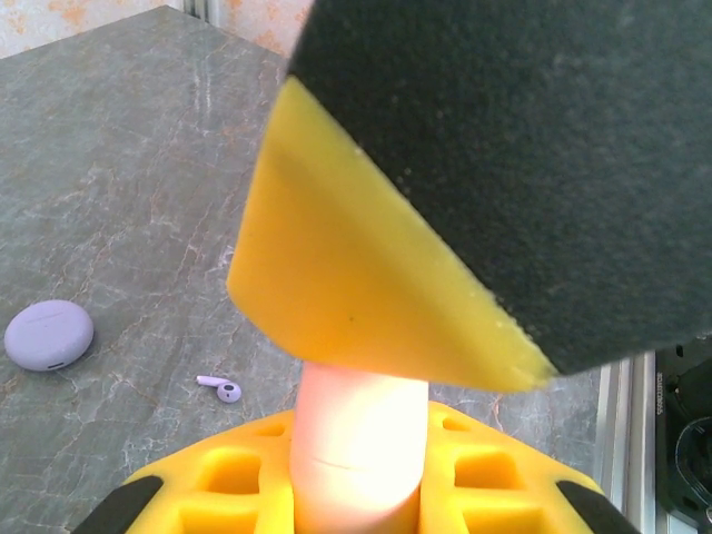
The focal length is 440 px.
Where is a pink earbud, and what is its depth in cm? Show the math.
Location: (228, 389)
Edge pixels: (197, 376), (240, 398)
Span in the image = √((240 − 197)² + (398 − 376)²) = 48 px
True span ≈ 3.4 cm
Distance from the camera = focal length × true span / span in the image = 440 × 3.4 / 48 = 31.2 cm
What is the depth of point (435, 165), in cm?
3.4
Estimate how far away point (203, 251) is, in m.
0.374
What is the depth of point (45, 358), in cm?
27.3
